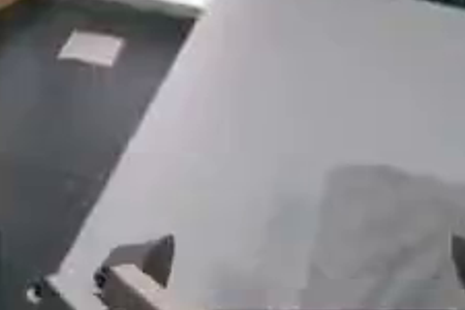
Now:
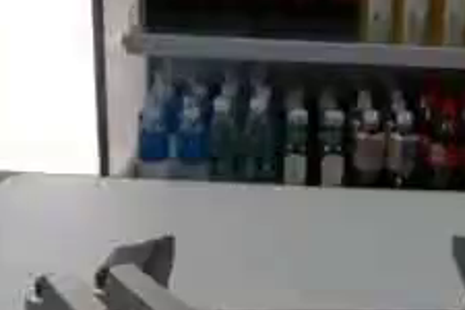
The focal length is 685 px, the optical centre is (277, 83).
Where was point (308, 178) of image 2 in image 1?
hidden
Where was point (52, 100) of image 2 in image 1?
out of view
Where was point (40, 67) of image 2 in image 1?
out of view
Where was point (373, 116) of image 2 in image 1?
out of view
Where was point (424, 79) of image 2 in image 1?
out of view
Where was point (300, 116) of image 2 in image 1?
out of view
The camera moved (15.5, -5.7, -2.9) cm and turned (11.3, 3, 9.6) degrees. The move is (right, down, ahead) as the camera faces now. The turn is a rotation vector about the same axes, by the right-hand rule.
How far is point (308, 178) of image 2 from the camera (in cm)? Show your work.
Match in image 1: hidden, so can't triangulate
Depth ≈ 140.7 cm
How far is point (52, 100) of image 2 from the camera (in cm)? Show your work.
Match in image 1: out of view, so can't triangulate
Depth ≈ 208.2 cm
